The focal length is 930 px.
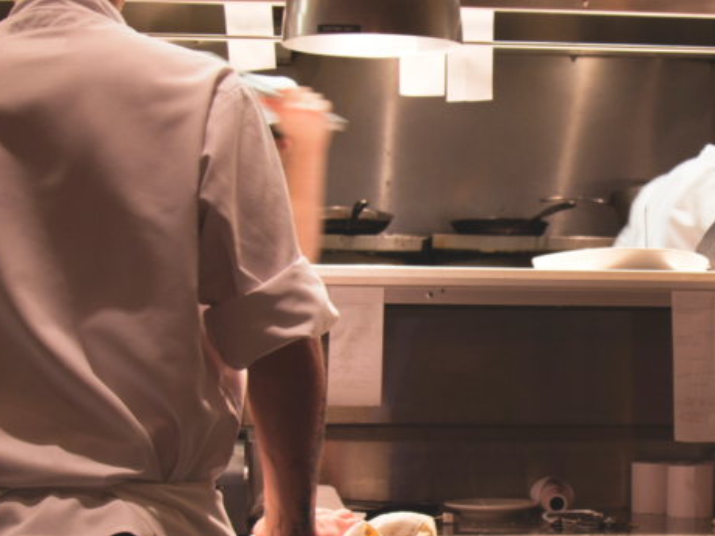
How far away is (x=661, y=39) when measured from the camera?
2.90 meters

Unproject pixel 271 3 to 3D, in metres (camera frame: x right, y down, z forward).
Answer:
(-0.21, -0.64, 2.25)

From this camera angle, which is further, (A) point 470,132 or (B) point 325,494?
(A) point 470,132

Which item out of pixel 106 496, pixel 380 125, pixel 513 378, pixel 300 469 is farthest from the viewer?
pixel 380 125

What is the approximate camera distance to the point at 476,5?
7.58 feet

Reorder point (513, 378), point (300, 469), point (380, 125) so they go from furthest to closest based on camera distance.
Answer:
point (380, 125) > point (513, 378) > point (300, 469)

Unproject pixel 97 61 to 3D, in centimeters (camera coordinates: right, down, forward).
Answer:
(-25, -20, 90)

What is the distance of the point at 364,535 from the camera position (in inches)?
55.9

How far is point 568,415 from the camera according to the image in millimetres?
2242

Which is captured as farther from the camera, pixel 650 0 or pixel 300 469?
pixel 650 0

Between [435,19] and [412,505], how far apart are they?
95 cm

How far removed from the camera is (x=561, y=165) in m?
3.83

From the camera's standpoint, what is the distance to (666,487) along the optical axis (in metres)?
2.03

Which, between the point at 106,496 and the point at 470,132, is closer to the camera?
the point at 106,496

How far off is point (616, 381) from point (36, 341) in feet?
5.64

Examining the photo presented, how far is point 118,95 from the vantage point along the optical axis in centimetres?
89

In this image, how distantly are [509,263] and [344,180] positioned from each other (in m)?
0.74

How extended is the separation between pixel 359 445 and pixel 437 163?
1864mm

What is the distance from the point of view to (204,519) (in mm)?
933

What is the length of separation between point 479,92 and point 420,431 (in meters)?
0.82

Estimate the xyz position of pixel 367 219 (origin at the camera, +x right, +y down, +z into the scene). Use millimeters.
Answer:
(37, -177, 3415)

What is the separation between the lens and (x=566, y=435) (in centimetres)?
222

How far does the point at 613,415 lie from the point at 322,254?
4.95 ft
